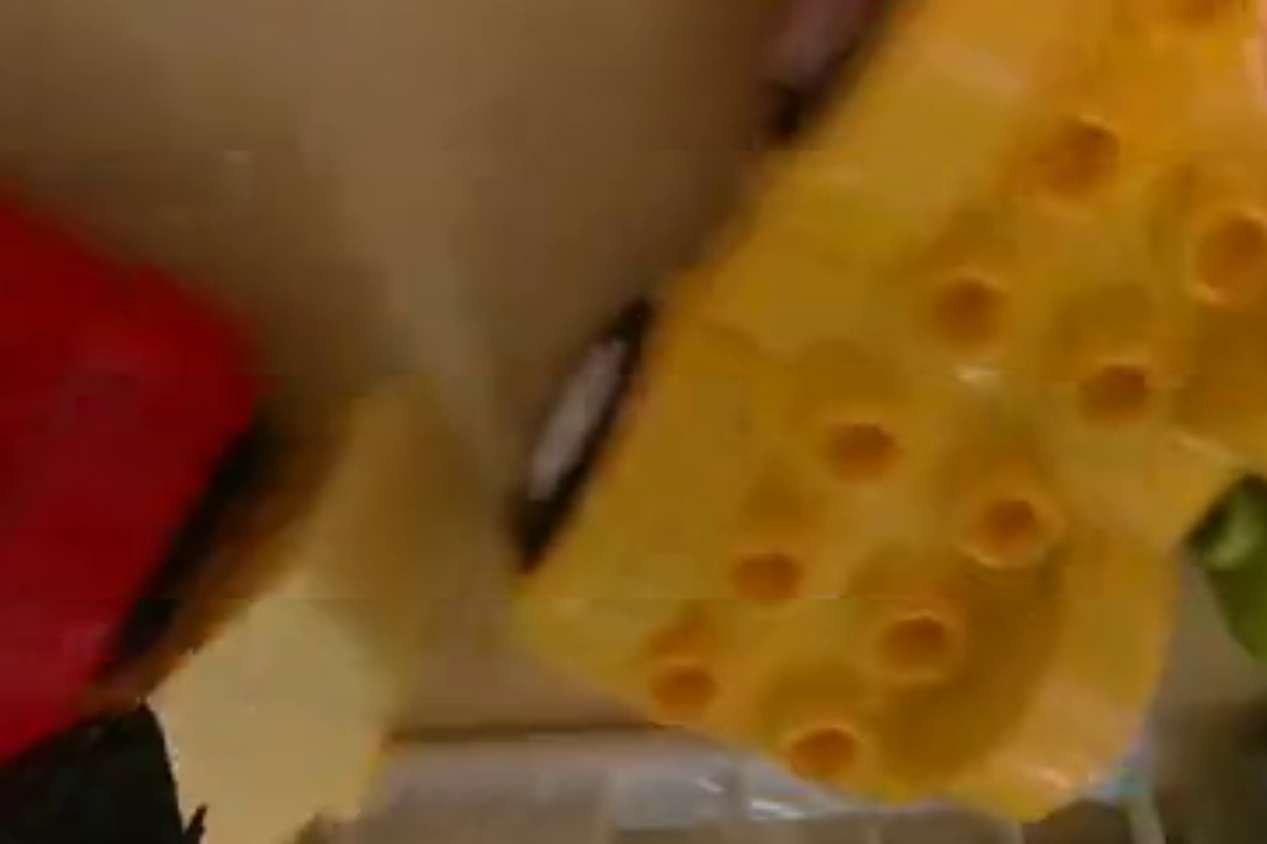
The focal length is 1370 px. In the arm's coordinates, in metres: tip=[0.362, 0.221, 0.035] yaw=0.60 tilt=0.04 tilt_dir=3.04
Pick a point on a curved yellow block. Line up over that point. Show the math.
Curved yellow block: pixel (1153, 218)
Spot straight below the gripper: (855, 507)
Gap right in the picture ~ 0.025 m
Gap up in the picture ~ 0.029 m
Picture right, in the arm's axes = (cos(yaw), sin(yaw)) = (cos(0.60), sin(0.60)) = (0.825, 0.565)
Picture up, in the arm's axes = (-sin(yaw), cos(yaw)) = (-0.565, 0.825)
Move = gap right * picture right + gap up * picture up = 0.025 * (0.825, 0.565) + 0.029 * (-0.565, 0.825) = (0.004, 0.038) m
Goal = tip + move = (0.362, 0.221) + (0.004, 0.038) = (0.366, 0.259) m
Length of the move = sqrt(0.004**2 + 0.038**2) = 0.038 m
Lined up already (within 0.02 m)? 0.038 >= 0.02, so no
